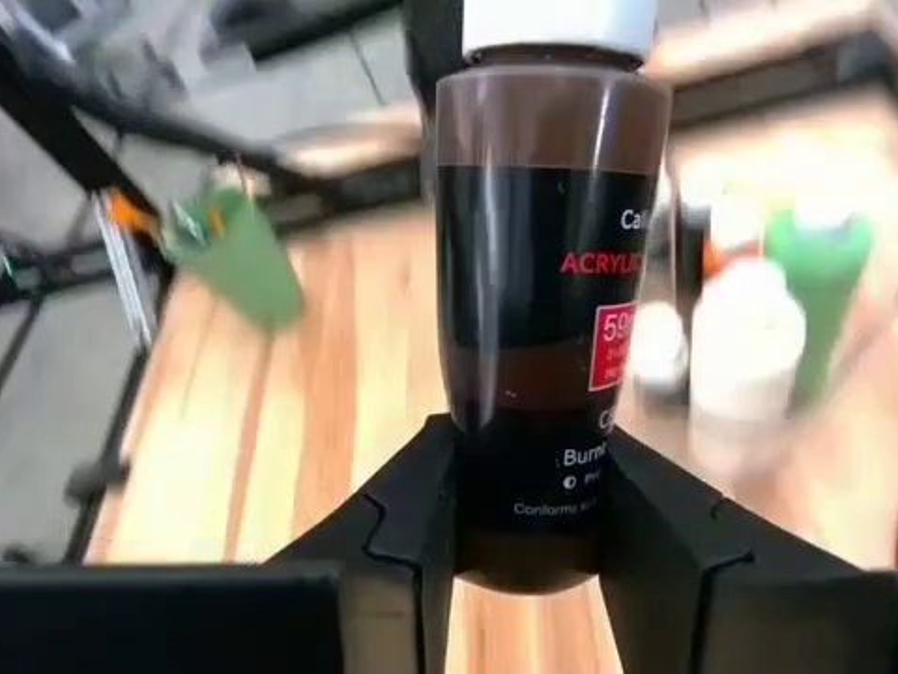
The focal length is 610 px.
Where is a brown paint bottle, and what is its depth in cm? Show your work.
Position in the image: (550, 281)
Opposite edges: (539, 591), (554, 43)
Size in pixels = √((554 - 539)² + (591 - 43)²) = 548 px
Actual size ≈ 7.6 cm
Depth = focal length × actual size / size in pixels = 610 × 7.6 / 548 = 8.5 cm
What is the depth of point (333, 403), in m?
0.510
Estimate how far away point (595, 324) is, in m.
0.081
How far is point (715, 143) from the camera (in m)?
0.561
